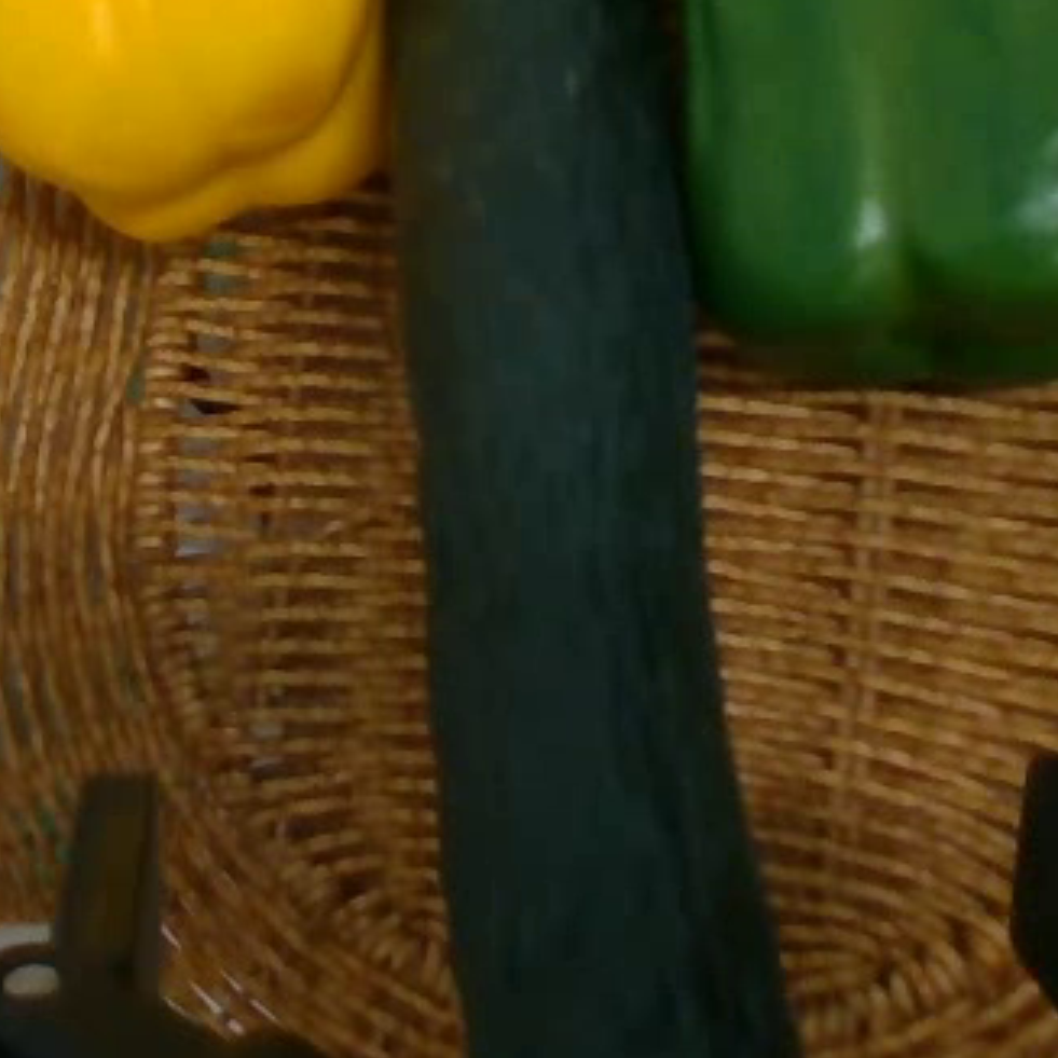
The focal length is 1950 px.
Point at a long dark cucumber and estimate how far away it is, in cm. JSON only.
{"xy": [571, 635], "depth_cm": 21.5}
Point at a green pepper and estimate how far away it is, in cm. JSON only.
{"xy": [943, 88], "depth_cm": 23.4}
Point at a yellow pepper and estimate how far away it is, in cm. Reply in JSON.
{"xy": [150, 4], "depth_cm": 26.5}
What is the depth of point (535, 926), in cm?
20.7
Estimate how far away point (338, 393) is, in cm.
31.4
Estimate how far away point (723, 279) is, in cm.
24.6
